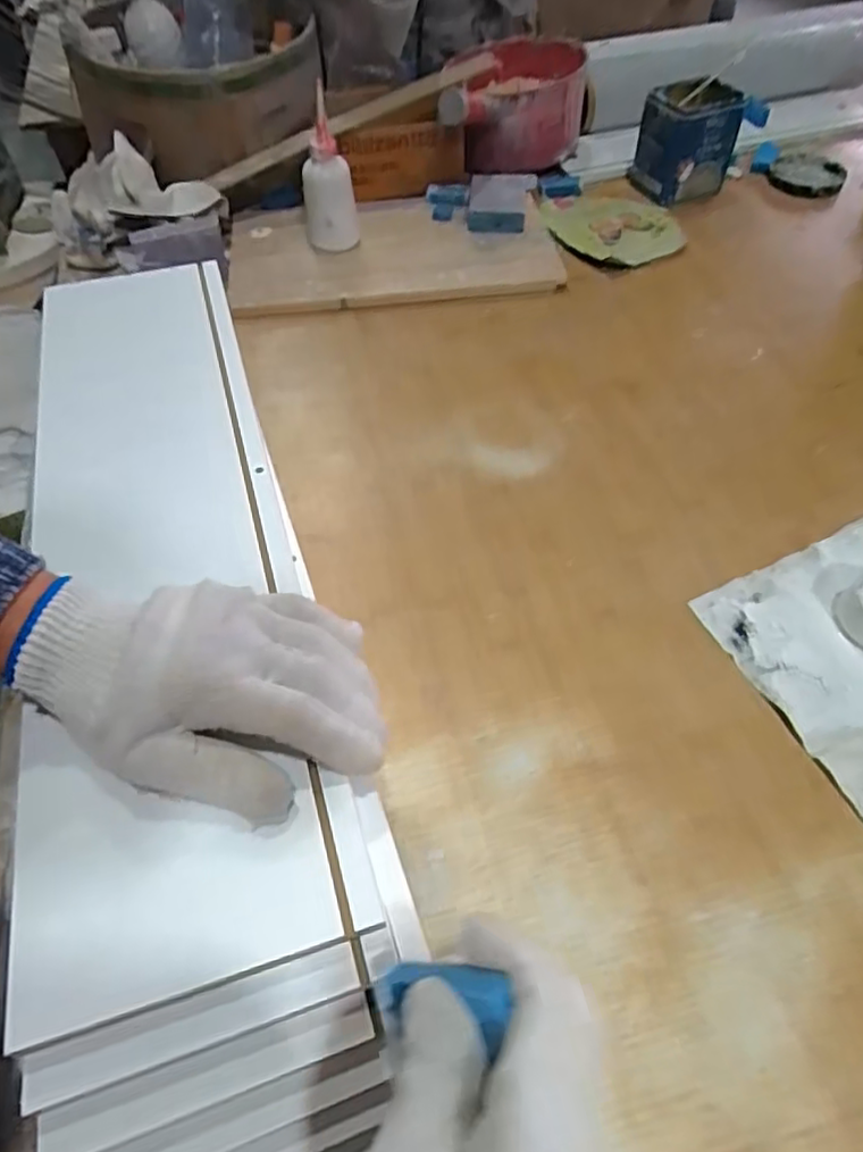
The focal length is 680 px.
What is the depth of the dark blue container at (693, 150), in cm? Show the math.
Edge pixels: (699, 80), (668, 208)
Actual span ≈ 17.4 cm
Apparent span = √((699 − 668)² + (208 − 80)²) = 132 px
Distance from the camera = focal length × actual span ÷ apparent span = 680 × 17.4 ÷ 132 = 89.6 cm
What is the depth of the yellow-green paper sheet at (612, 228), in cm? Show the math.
Edge pixels: (545, 225), (686, 239)
Actual span ≈ 18.2 cm
Apparent span = √((686 − 545)² + (239 − 225)²) = 142 px
Distance from the camera = focal length × actual span ÷ apparent span = 680 × 18.2 ÷ 142 = 87.2 cm
